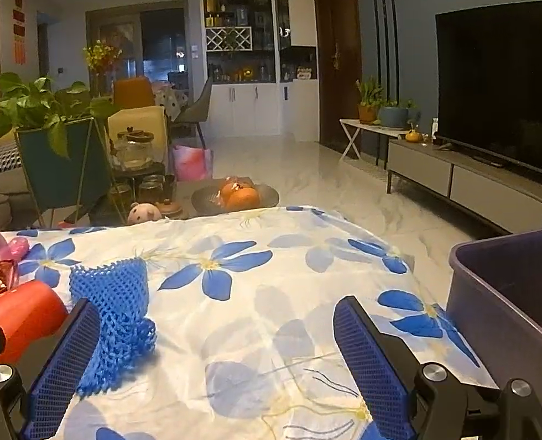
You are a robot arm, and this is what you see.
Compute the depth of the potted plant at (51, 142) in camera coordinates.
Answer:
41.7 cm.
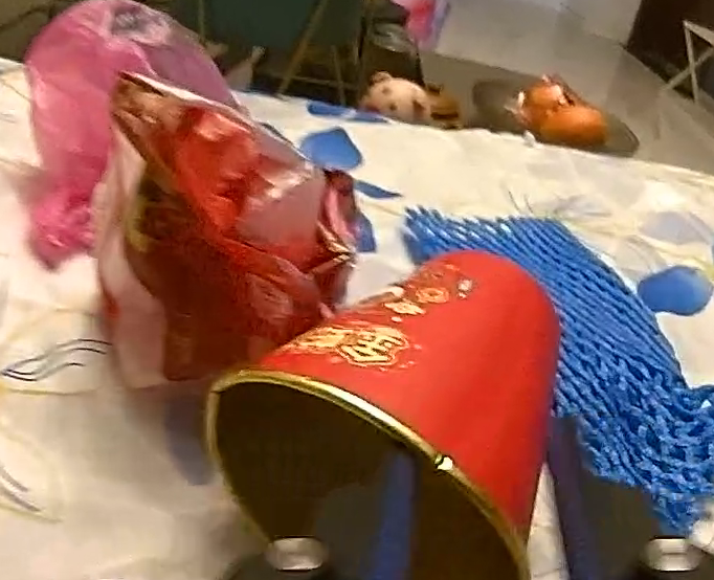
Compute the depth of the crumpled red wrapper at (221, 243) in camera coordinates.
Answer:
13.5 cm.
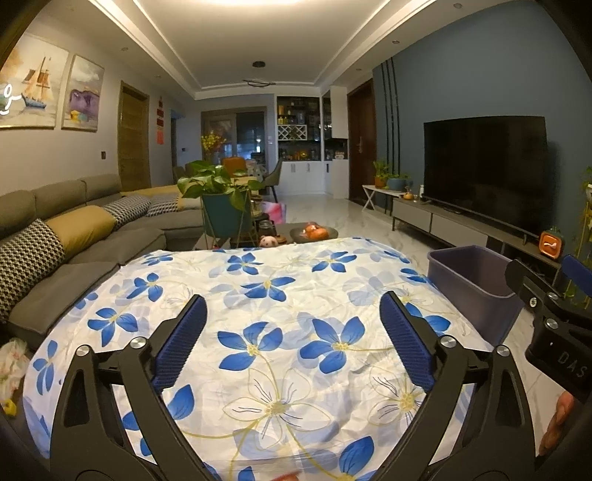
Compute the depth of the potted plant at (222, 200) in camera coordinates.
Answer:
67.7 cm.
